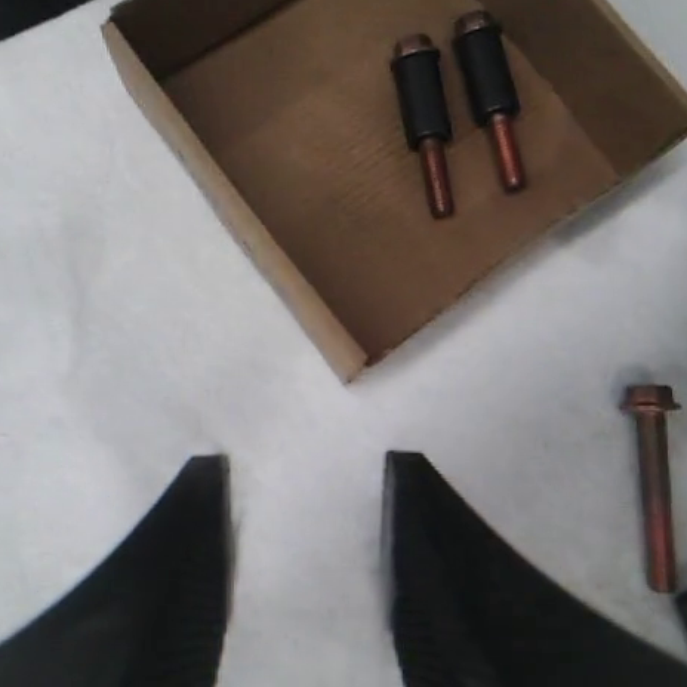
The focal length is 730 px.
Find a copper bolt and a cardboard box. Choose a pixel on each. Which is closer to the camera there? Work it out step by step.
Copper bolt: pixel (649, 404), depth ~ 27.1 cm
Cardboard box: pixel (261, 76), depth ~ 30.4 cm
Comparison: 27.1 < 30.4
Closer: copper bolt
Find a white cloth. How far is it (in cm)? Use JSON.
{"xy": [51, 327], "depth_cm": 28.1}
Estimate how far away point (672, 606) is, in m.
0.269
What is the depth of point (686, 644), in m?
0.267
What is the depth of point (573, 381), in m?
0.284
